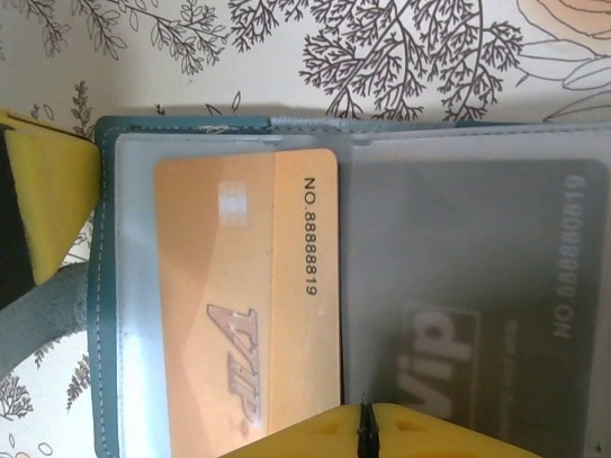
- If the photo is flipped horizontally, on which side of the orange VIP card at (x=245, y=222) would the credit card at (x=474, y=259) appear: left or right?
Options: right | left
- left
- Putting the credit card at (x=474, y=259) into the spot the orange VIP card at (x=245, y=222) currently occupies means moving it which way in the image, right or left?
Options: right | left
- left
